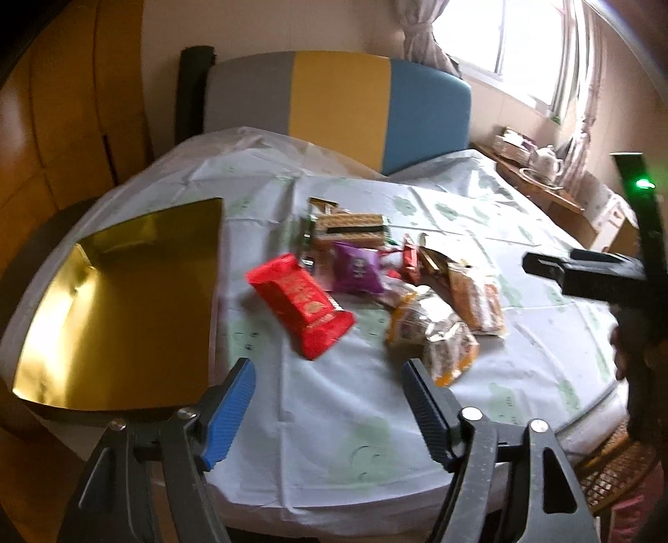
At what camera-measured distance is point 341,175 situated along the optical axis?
86.4 cm

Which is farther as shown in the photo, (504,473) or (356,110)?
(356,110)

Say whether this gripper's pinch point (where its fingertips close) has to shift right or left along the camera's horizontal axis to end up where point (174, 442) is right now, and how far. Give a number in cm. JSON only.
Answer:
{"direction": "left", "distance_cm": 4.5}

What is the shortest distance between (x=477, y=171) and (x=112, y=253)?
44.06 inches

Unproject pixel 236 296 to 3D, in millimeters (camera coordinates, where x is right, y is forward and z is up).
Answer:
(-99, 265, -5)

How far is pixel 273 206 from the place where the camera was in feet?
1.296

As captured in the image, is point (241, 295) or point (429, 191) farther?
point (429, 191)

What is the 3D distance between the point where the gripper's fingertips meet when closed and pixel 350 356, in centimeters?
9.8

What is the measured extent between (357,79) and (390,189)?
64.5 cm

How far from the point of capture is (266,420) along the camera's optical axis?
179 millimetres

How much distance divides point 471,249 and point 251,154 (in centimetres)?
58.3

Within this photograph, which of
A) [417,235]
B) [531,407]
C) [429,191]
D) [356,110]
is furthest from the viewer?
[356,110]

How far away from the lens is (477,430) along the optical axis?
0.061 metres

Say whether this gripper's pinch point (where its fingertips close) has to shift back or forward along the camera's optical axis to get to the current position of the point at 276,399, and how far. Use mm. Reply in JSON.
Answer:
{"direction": "forward", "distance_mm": 61}

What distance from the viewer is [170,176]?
1.537ft

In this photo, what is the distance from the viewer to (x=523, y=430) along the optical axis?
0.061 meters

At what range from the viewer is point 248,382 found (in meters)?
0.105

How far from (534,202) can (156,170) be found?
4.436ft

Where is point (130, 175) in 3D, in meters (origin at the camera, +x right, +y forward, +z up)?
(-1.029, 0.932, 0.605)

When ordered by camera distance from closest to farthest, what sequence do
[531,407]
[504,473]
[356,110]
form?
[504,473]
[531,407]
[356,110]

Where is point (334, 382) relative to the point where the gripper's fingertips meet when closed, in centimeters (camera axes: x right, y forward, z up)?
(0.6, 7.4, -4.1)

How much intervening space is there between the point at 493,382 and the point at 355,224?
24.0cm

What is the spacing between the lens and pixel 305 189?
43.6cm

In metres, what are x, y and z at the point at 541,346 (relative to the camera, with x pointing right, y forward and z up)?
(0.282, 0.246, -0.072)

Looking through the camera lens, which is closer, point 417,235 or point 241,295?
point 241,295

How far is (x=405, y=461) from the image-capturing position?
161mm

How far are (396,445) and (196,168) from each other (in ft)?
2.079
